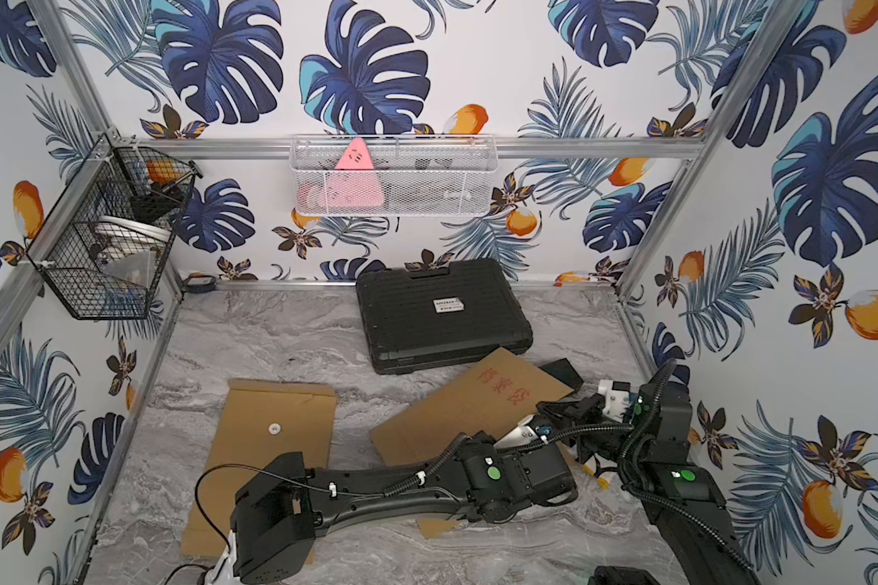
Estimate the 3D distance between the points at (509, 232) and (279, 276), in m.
0.61
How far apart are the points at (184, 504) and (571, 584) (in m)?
0.71
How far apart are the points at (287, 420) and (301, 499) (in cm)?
50.4
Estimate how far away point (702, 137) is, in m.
0.94
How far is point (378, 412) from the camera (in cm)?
100.8
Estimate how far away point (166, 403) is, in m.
1.02
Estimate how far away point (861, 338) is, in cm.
64.4
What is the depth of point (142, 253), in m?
0.83
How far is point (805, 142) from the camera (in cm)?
74.2
